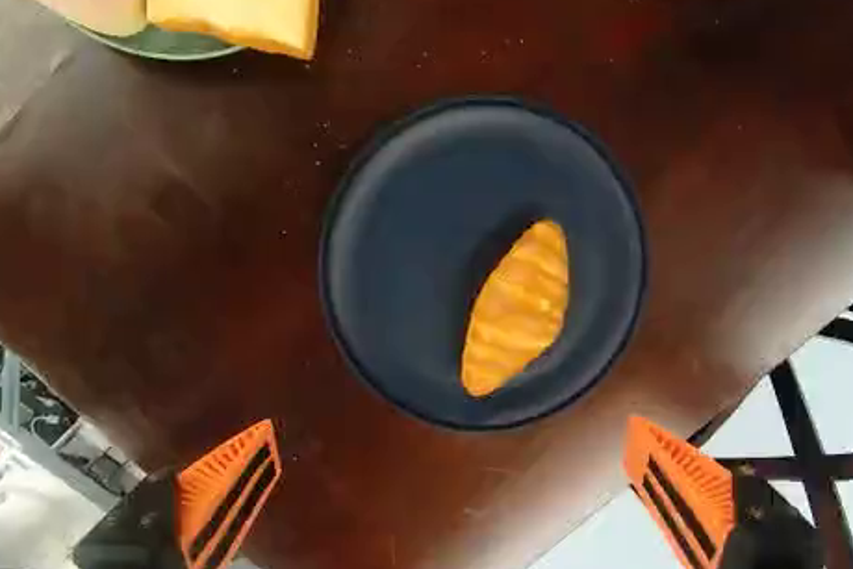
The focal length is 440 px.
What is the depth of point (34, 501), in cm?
58.1
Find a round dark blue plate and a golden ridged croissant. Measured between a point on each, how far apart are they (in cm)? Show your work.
Round dark blue plate: pixel (447, 188), depth ≈ 34.4 cm
Golden ridged croissant: pixel (518, 314), depth ≈ 32.7 cm
Gap across the image ≈ 11.2 cm
Depth gap = 34.4 - 32.7 = 1.7 cm
Straight-line distance = √(gap across the image² + depth gap²) = √(11.2² + 1.7²) = 11.3 cm
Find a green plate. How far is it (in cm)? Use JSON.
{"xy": [151, 41], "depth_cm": 31.0}
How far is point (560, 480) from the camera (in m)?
0.399
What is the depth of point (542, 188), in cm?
34.7
